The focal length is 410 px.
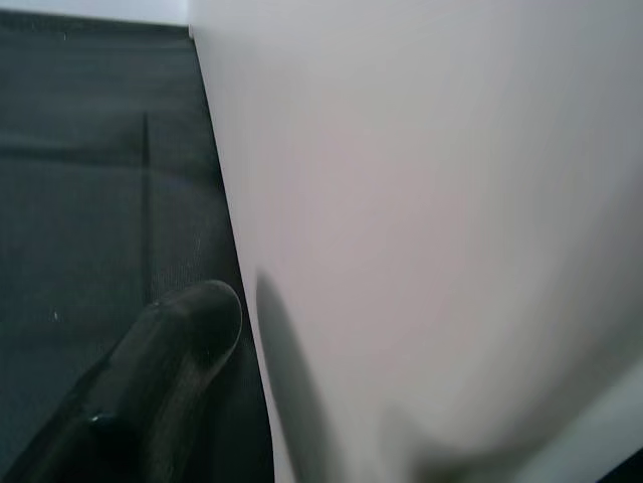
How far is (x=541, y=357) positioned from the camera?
0.181ft

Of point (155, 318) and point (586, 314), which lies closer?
point (586, 314)

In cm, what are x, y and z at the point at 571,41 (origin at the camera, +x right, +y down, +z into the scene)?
(2.9, -2.3, 4.8)

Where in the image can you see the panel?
[422, 220]

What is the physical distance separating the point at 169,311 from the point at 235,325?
20mm

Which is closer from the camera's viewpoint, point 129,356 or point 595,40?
point 595,40

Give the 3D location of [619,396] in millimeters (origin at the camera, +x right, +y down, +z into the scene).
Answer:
(38, 20, 52)

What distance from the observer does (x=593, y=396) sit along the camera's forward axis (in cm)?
5.4

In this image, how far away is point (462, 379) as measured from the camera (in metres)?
0.07

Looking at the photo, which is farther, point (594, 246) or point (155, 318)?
point (155, 318)

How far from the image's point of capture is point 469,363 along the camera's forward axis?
6.4 centimetres

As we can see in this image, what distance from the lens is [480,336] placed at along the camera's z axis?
6.1 centimetres

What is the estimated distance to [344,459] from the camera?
84 mm

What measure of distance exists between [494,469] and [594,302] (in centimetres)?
3.2

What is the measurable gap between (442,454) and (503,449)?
12 mm

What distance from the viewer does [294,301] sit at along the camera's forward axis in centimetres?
10.0

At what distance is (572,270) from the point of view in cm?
4.8
